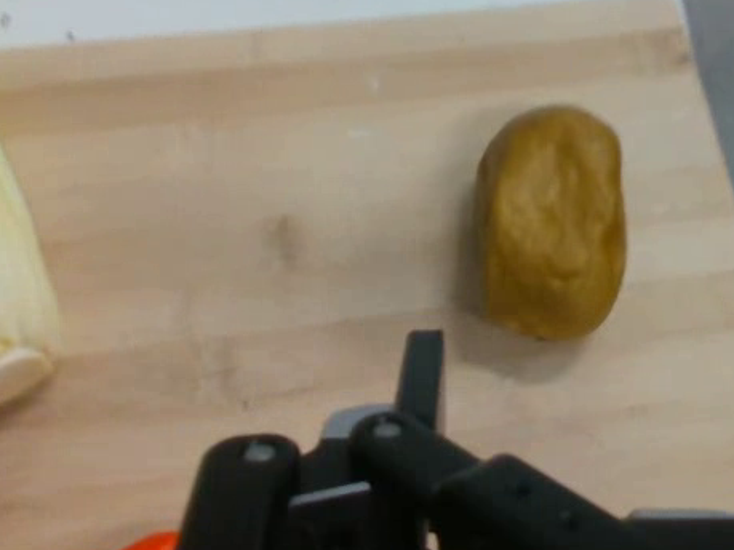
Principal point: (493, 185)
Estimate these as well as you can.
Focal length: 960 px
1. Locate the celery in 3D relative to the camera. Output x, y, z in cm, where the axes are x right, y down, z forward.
(-16.3, 4.3, 32.6)
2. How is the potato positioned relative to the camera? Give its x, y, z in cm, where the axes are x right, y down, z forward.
(2.2, 1.4, 35.2)
